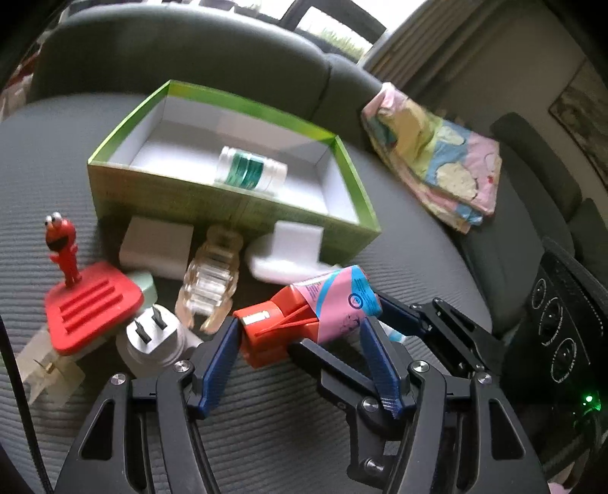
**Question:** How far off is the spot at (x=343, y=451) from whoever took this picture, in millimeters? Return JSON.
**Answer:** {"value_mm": 152}

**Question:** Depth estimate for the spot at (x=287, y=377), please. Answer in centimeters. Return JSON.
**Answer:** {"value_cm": 17.3}

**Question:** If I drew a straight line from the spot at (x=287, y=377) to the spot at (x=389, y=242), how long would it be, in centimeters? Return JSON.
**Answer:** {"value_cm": 28.8}

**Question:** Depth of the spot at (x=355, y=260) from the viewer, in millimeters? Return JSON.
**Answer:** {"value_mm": 299}

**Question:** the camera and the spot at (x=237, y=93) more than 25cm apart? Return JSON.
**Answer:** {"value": true}

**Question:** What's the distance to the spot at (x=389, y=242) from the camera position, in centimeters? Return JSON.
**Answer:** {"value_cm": 37.8}

